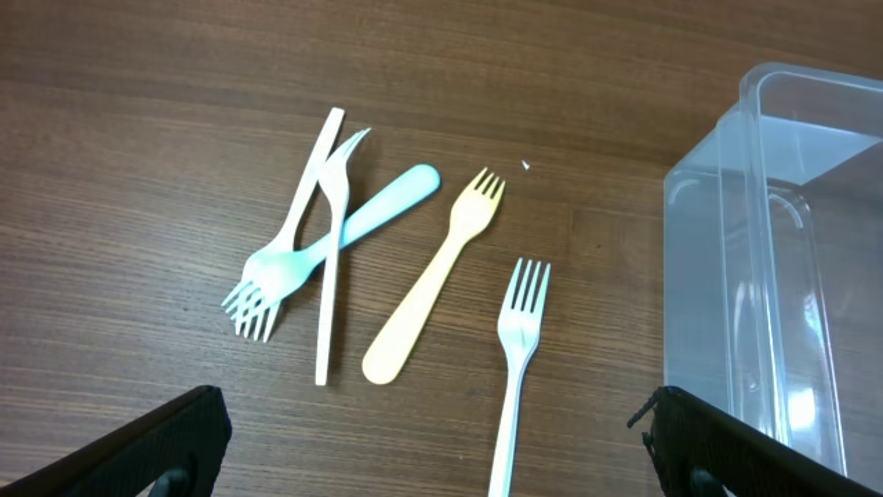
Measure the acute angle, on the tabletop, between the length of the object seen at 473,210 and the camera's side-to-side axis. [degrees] 61°
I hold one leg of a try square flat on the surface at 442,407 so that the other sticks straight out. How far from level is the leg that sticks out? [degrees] 90°
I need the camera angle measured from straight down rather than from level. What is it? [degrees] 20°
